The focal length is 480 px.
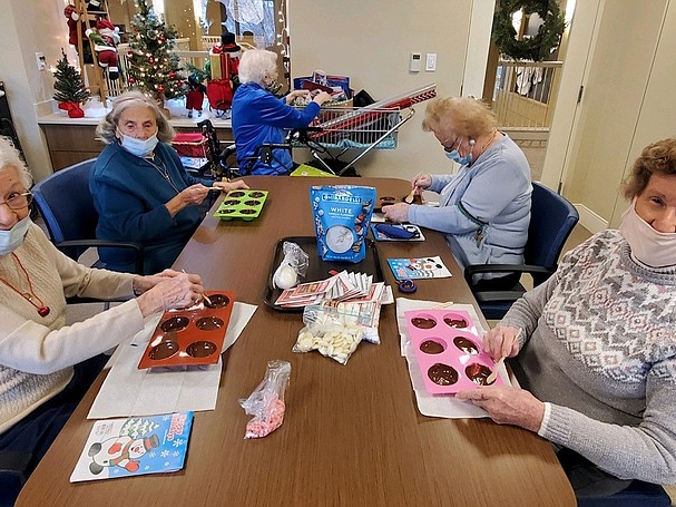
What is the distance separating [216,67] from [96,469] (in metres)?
3.93

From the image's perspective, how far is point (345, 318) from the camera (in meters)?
1.22

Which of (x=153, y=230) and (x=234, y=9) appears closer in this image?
(x=153, y=230)

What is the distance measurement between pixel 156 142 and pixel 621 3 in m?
3.55

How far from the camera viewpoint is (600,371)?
107 centimetres

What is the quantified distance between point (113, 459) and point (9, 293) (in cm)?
57

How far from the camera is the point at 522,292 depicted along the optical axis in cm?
180

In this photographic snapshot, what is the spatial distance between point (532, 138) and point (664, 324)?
20.1 ft

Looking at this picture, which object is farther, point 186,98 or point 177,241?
point 186,98

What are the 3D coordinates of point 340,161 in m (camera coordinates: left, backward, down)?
(-0.02, -3.76, -0.72)

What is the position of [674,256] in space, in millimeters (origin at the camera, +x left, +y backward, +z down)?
(-714, -1023, 7)

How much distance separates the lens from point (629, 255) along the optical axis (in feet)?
3.69

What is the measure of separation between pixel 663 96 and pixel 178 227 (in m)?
3.06

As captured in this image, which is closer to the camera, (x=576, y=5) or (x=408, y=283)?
(x=408, y=283)

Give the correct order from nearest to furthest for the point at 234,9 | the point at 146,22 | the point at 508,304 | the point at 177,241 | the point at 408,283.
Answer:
the point at 408,283
the point at 508,304
the point at 177,241
the point at 146,22
the point at 234,9

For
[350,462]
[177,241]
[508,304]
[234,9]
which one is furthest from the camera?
[234,9]

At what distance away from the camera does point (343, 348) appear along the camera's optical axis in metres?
1.11

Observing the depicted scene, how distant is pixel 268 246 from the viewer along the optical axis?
1.67m

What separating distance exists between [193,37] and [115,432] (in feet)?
13.8

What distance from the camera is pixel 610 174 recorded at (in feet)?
12.2

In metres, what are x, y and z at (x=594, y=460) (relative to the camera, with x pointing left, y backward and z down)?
(-0.49, -0.92, 0.40)

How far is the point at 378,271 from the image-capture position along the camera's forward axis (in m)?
1.50

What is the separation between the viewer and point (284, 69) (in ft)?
14.0
